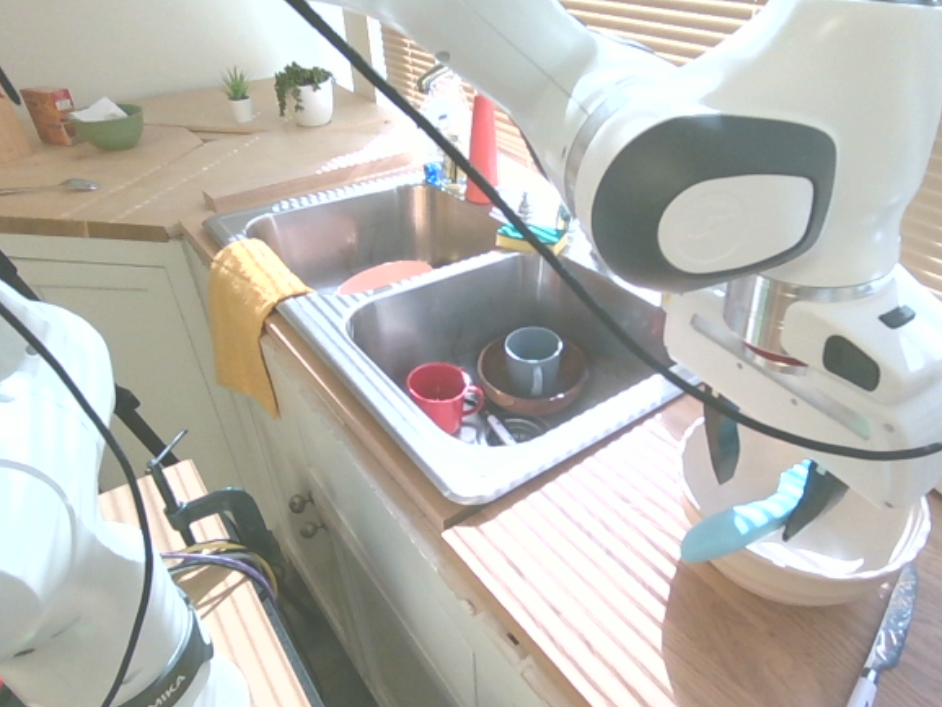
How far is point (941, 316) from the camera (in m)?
0.326
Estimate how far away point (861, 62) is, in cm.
26.4
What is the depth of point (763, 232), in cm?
28.1
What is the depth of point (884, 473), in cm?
35.1
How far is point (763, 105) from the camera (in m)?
0.268
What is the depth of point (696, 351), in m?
0.459
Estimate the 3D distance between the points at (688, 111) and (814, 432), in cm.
22.0
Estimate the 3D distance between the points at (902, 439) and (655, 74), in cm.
21.9
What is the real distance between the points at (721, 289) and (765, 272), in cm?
7.8
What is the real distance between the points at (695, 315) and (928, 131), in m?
0.186
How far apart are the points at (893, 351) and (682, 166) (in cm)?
14.7
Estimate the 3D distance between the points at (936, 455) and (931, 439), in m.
0.015
